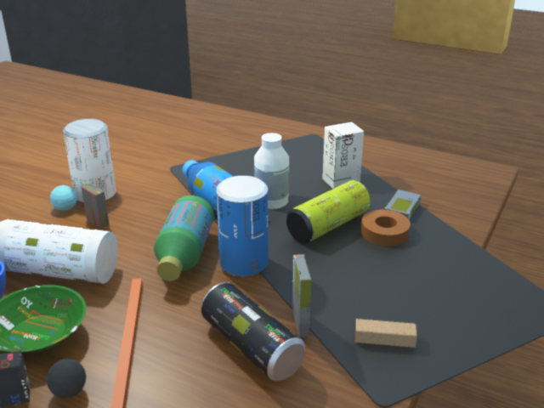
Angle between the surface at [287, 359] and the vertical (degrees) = 0
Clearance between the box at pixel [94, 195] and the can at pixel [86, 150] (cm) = 3.4
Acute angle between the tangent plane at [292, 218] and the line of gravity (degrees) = 0
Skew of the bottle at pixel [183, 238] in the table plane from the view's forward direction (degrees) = 7
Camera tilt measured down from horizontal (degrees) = 30
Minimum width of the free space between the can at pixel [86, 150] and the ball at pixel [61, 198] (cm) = 0.5
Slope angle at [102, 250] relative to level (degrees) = 89
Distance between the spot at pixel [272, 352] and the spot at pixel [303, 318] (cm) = 8.1
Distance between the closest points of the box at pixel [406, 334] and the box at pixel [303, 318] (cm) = 5.4
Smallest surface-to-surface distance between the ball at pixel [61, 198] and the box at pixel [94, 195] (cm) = 3.2
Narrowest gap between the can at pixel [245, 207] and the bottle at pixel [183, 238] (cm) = 2.2
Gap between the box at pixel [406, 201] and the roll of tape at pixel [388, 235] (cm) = 0.9
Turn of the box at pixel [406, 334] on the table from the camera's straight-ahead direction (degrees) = 83
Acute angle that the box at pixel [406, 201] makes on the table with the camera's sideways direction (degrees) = 63
